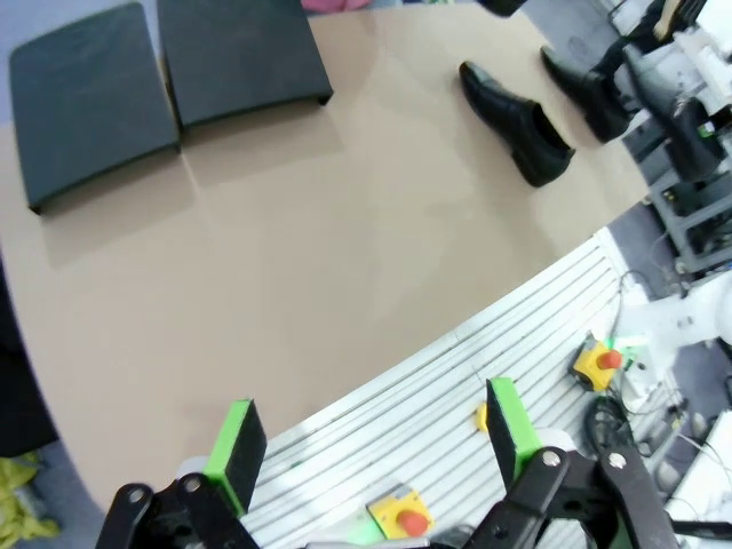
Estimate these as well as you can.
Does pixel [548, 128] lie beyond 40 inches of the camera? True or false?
False
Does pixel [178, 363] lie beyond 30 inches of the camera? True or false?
False
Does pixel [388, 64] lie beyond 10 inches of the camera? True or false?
True
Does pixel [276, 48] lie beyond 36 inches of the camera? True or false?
False
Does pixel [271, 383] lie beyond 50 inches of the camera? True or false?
False
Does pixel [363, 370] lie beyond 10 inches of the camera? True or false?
True
